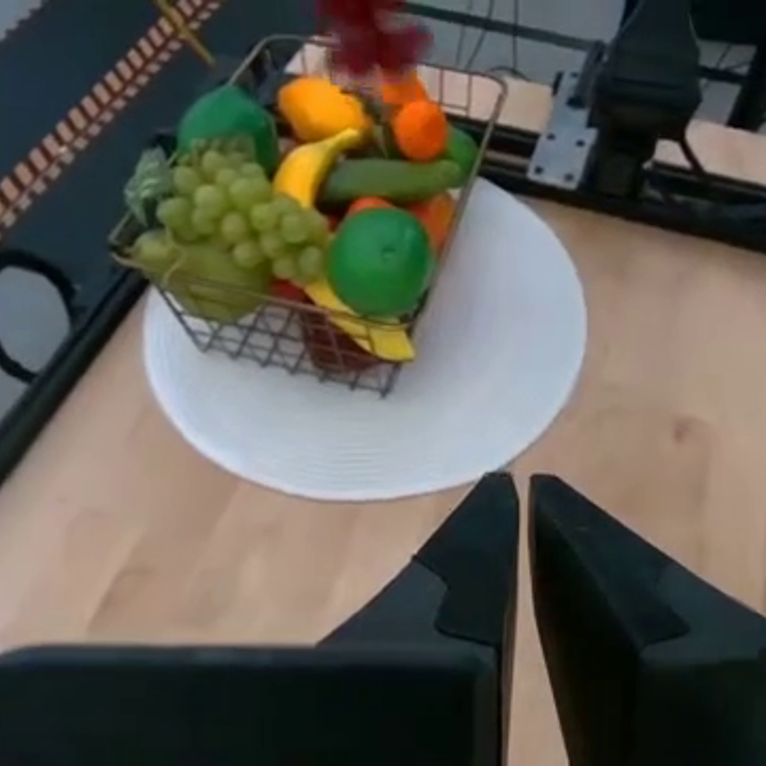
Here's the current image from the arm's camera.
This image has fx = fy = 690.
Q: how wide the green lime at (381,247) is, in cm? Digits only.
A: 6.3
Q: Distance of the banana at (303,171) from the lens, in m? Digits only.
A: 0.506
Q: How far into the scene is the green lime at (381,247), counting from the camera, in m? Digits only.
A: 0.403
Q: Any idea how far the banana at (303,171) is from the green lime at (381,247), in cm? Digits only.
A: 14.6
